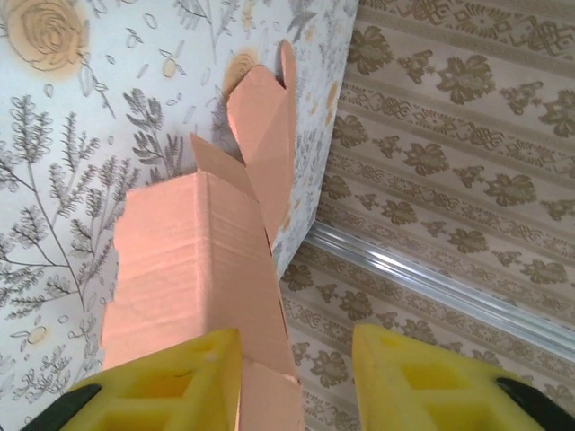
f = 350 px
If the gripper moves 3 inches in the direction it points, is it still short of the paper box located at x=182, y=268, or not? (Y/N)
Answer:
N
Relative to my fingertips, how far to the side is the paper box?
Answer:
left by 1.8 inches
